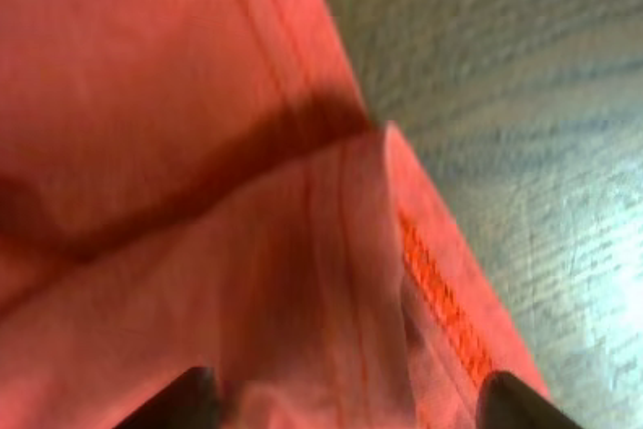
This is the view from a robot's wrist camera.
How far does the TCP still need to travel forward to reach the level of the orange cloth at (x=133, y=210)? 2.8 centimeters
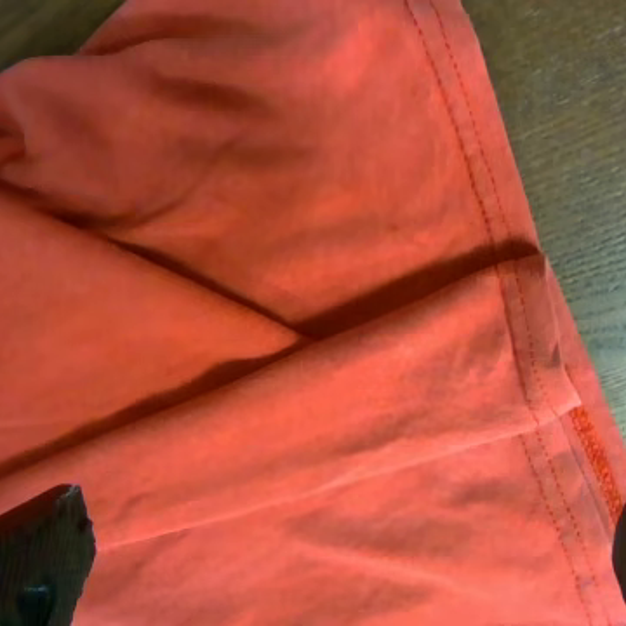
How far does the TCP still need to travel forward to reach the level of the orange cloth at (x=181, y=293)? 11.7 centimeters
